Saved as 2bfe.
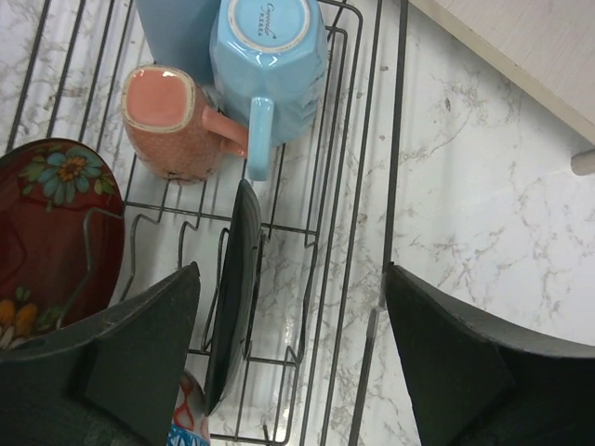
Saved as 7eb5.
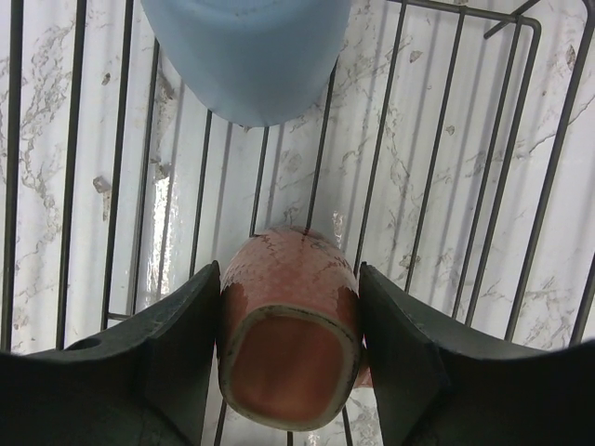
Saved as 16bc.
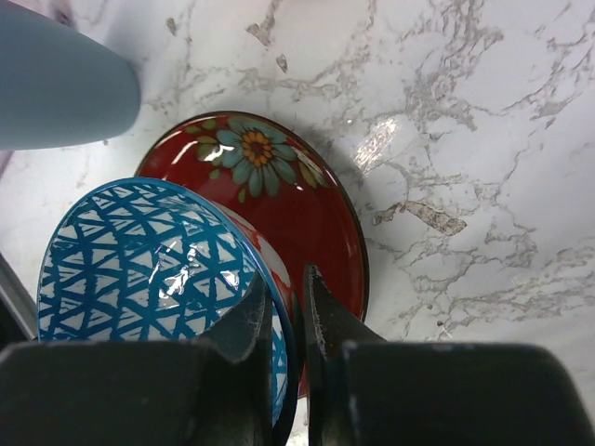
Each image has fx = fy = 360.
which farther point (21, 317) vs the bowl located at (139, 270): point (21, 317)
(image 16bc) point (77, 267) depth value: 15.3cm
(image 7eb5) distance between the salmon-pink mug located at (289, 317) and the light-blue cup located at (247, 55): 7.7cm
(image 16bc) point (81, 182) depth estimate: 27.1cm
